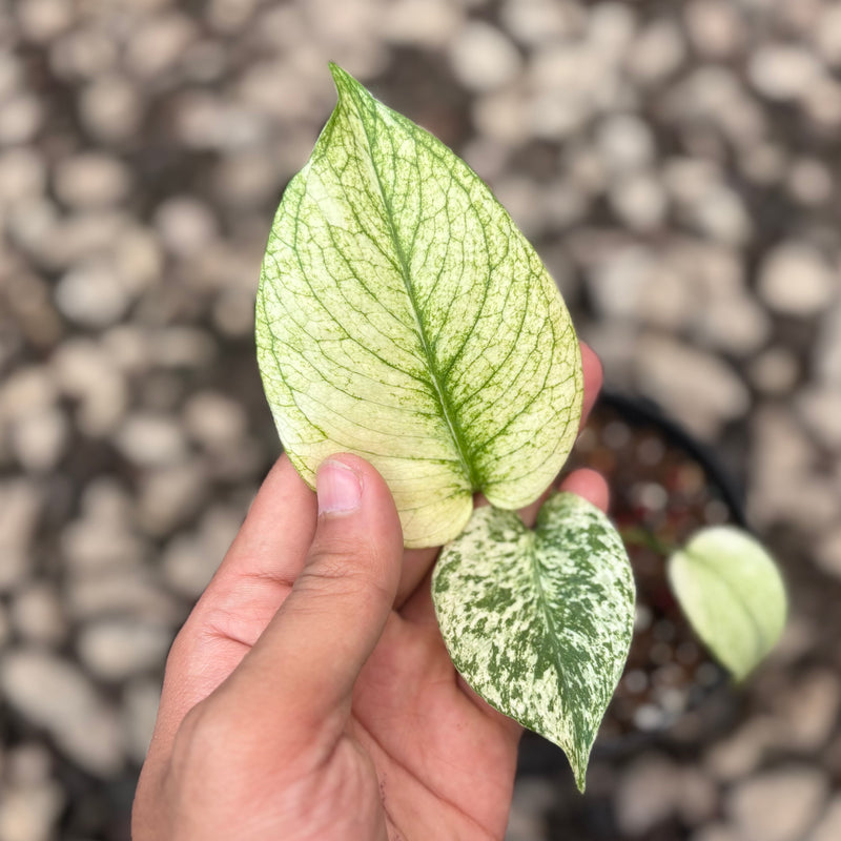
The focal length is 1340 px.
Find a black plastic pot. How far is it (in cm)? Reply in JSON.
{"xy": [661, 633], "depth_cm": 44.3}
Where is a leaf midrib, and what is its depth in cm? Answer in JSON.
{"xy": [419, 324], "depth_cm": 32.2}
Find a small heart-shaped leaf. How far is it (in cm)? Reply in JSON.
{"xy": [539, 617], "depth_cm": 32.6}
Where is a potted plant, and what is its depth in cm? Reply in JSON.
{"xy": [472, 417], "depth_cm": 33.6}
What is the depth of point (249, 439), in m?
0.507
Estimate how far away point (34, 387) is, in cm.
51.8
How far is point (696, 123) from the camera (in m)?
0.535
